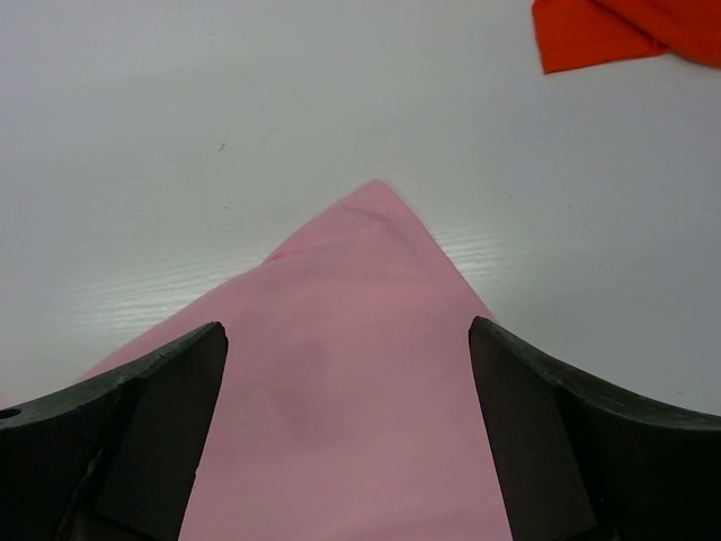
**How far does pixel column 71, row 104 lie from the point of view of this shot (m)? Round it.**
0.36

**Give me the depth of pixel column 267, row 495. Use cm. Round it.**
34

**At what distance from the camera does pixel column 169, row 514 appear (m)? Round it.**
0.11

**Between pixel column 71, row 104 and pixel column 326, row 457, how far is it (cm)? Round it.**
35

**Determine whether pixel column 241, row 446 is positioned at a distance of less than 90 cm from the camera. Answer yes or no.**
Yes

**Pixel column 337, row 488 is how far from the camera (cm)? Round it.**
34

